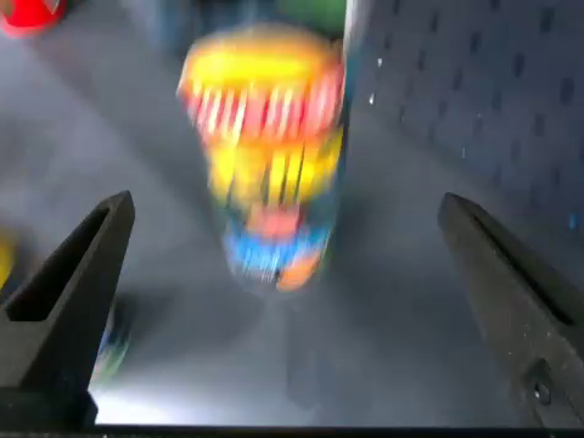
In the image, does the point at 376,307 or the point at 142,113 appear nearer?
the point at 376,307

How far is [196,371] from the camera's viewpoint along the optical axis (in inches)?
8.38

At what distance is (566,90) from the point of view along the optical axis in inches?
8.29

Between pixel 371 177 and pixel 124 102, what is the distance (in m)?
0.203

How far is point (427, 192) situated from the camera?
272mm

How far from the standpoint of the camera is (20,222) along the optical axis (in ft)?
0.851

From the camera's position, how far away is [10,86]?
32.5 cm

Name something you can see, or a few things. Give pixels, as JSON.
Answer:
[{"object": "blurred back can", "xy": [274, 158]}]

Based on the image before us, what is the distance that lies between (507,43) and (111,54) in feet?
0.997

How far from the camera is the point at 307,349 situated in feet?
0.723

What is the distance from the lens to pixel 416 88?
268mm

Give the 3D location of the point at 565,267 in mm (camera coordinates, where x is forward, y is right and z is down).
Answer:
(251, 160, 28)

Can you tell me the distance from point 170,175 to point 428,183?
0.580ft

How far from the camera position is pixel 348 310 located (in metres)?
0.232

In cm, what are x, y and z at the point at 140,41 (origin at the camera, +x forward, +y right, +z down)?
(34.8, -13.7, -16.0)

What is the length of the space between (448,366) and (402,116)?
16.6 cm

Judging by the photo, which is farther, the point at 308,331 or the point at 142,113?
the point at 142,113
